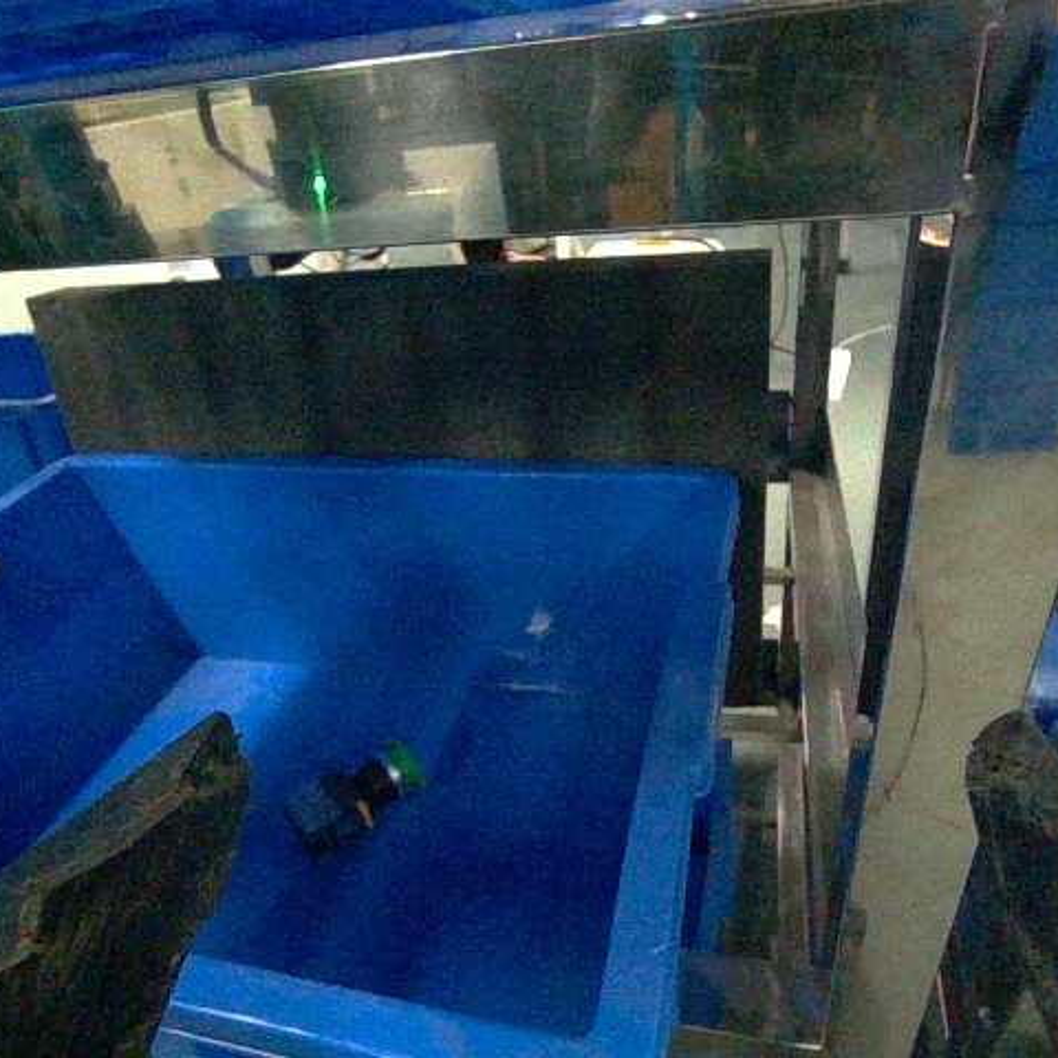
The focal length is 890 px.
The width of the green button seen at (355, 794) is 1.5 in.
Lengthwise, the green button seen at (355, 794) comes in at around 2.9 in.
